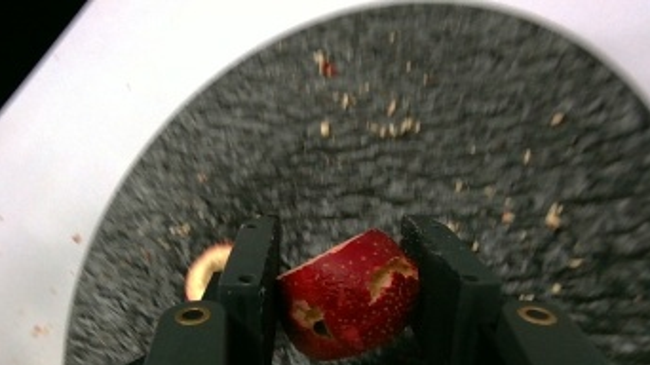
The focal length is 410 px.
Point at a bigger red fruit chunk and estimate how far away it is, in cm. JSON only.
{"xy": [350, 291], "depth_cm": 8.2}
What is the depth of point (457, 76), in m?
0.141
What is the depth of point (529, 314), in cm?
6.9
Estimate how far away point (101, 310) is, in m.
0.171
